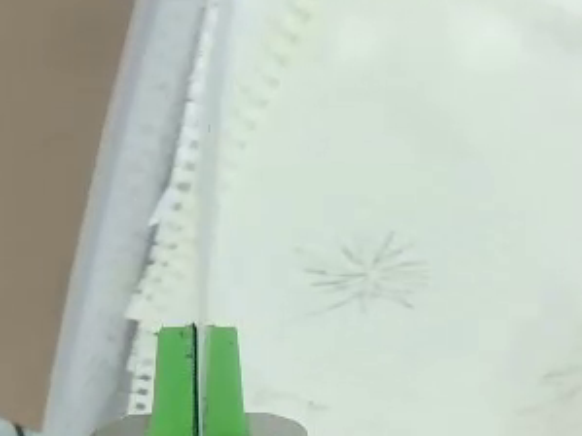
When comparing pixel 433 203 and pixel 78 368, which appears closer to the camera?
pixel 78 368

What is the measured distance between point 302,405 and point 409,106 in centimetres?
13.4

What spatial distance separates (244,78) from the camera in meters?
0.239

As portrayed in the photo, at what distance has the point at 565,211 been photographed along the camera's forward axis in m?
0.245

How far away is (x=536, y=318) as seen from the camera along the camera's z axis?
0.262 meters

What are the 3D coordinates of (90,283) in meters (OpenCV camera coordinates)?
(-0.062, 0.020, 0.214)

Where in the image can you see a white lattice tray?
(148,137)

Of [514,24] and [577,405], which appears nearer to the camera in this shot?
[514,24]

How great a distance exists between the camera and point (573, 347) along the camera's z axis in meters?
0.262

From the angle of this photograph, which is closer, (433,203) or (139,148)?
(139,148)

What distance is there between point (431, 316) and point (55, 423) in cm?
14.7

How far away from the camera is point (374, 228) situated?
0.856 feet

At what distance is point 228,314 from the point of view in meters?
0.277

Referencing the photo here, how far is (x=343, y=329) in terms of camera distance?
0.278 meters

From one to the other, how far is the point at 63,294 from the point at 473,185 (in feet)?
0.600

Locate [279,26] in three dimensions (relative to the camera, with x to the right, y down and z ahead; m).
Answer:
(-0.004, -0.064, 0.231)

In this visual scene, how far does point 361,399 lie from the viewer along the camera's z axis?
0.290 metres

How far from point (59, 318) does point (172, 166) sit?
4.16 inches
